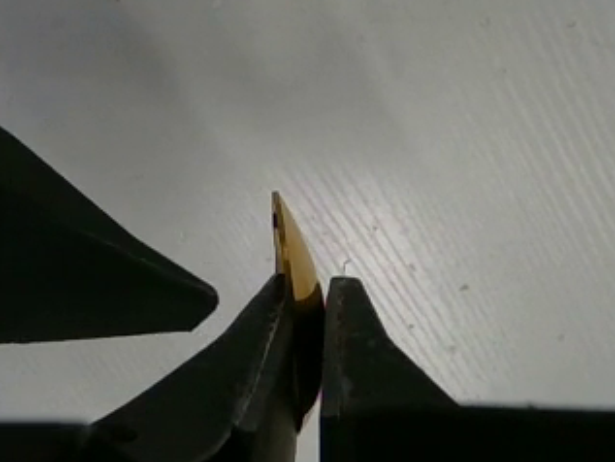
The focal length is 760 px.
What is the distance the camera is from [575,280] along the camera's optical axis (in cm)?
26.3

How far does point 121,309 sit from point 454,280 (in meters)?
0.125

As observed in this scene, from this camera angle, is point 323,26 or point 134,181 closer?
point 323,26

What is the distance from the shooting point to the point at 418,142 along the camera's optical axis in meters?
0.255

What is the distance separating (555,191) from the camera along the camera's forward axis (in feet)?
0.830

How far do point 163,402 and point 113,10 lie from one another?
7.82 inches

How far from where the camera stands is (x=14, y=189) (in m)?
0.170

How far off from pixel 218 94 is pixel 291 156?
0.108ft

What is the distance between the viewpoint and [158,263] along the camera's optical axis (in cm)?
19.1

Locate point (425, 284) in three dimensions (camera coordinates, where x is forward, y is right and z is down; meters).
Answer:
(0.273, 0.043, 0.019)

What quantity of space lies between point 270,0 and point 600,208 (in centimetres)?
13.0

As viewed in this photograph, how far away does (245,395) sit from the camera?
92 millimetres

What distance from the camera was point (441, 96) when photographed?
248 millimetres

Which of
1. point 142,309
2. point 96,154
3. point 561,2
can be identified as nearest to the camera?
point 142,309

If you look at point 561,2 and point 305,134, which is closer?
point 561,2

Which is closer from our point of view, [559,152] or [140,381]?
[559,152]

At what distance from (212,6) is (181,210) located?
0.242 feet

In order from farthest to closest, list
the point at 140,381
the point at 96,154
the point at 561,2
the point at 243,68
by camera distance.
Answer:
the point at 140,381
the point at 96,154
the point at 243,68
the point at 561,2

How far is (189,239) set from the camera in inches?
11.07

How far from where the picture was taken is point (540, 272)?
26.4 centimetres

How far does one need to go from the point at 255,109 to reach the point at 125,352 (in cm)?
11.3

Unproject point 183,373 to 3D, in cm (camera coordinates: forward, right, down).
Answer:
(9.7, -1.6, 1.8)

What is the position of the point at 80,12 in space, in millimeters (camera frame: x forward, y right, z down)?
(257, -77, -74)
